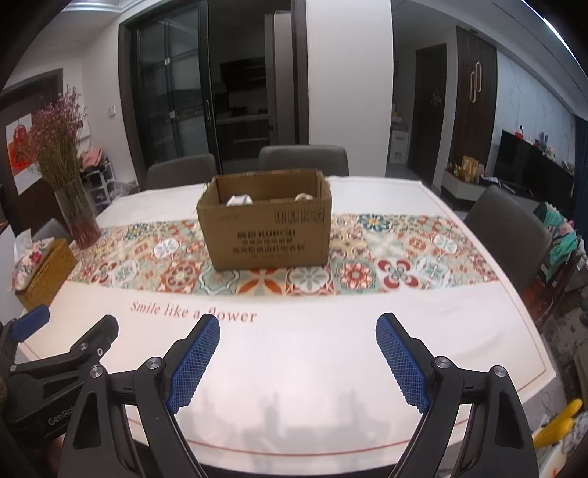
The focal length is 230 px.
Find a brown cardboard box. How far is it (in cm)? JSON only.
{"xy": [276, 231], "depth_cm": 39.6}
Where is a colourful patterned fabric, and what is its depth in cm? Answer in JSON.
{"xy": [376, 253], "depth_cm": 48.9}
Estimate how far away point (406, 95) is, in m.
2.80
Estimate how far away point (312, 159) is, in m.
0.87
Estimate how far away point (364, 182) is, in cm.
81.4
